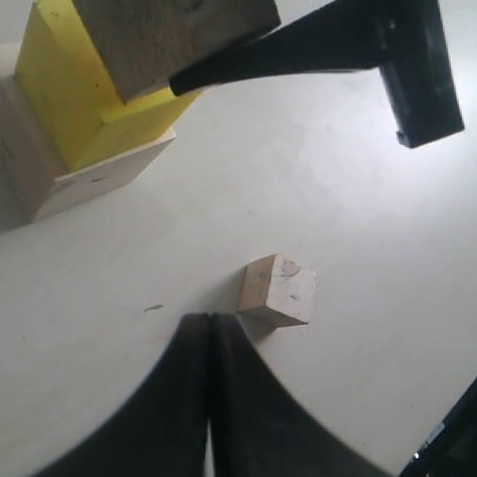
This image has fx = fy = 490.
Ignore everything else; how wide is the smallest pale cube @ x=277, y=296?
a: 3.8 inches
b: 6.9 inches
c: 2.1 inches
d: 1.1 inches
c: 2.1 inches
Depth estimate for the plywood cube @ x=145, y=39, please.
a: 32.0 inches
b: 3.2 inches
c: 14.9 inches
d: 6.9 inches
d: 6.9 inches
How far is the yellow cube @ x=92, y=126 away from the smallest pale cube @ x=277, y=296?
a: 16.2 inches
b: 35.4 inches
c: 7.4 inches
c: 7.4 inches
